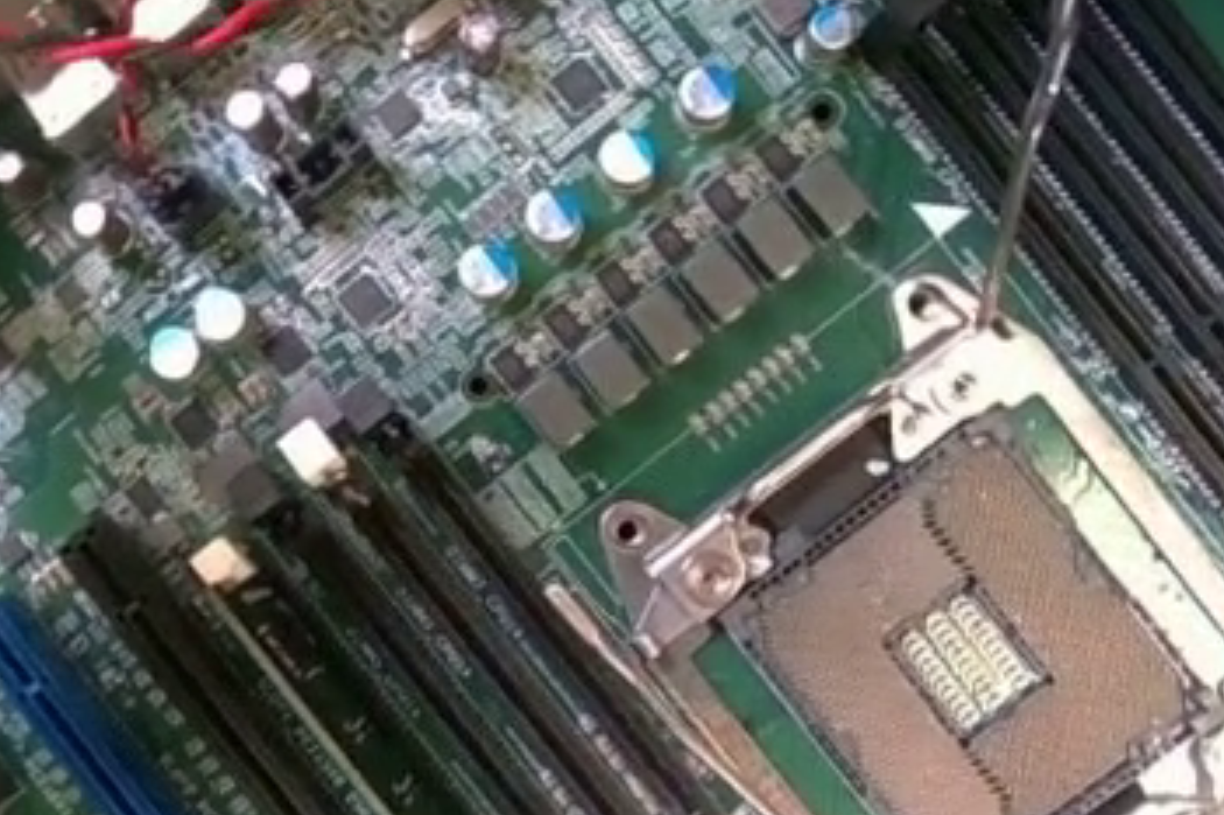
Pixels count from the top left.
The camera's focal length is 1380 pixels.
Q1. Suppose a robot must pull the chip socket, not push it, so it ends up further off-centre in the image. Which side of the chip socket should the gripper hold, left or right?
a. right
b. left
A1. a

Q2. To get the chip socket centred in the shot as soon as possible, should the camera turn right or left?
a. left
b. right
A2. b

